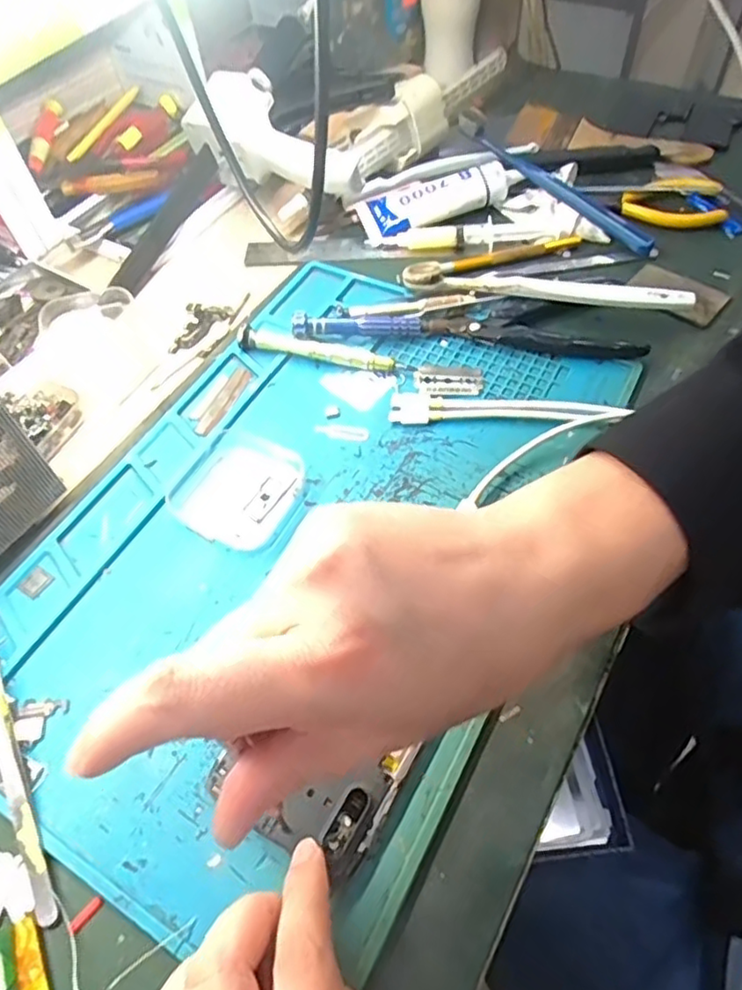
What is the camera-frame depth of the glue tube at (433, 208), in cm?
48.3
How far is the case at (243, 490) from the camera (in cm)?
35.1
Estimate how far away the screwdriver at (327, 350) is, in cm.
40.6
